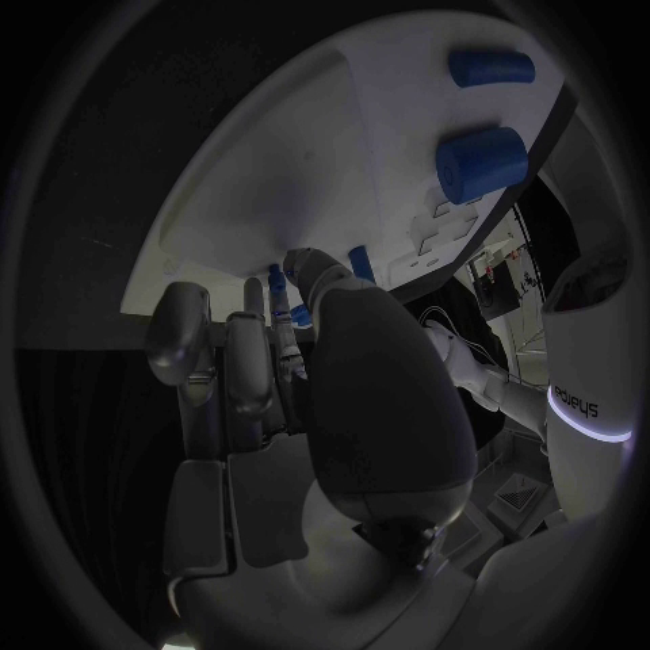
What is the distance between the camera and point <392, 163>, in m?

0.089

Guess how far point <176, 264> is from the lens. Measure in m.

0.101

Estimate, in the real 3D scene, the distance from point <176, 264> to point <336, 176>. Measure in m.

0.113

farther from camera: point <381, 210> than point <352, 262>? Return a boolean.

false

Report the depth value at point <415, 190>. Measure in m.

0.116

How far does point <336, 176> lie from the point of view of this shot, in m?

0.076

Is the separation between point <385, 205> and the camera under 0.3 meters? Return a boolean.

true

